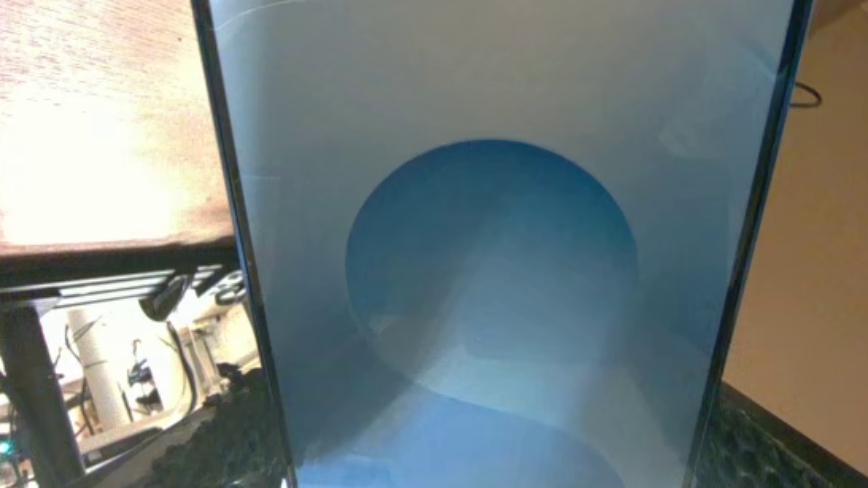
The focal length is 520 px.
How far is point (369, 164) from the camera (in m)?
0.07
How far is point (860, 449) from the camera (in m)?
0.77
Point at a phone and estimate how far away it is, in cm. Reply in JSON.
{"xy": [499, 97], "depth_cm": 6.6}
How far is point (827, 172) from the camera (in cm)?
81.8
